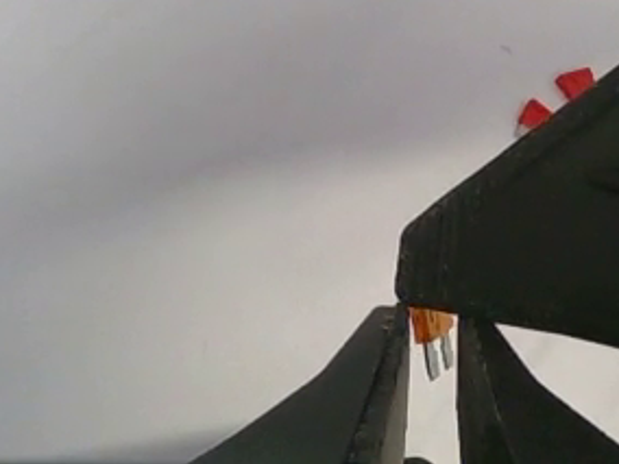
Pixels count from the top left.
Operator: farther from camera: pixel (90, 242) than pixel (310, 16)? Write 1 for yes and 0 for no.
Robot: 0
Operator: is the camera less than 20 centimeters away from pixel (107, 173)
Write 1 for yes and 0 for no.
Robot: 0
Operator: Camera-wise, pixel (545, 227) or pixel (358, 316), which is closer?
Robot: That would be pixel (545, 227).
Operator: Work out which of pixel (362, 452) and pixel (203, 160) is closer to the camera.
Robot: That would be pixel (362, 452).
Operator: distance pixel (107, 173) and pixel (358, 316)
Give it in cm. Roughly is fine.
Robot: They're about 9 centimeters apart.
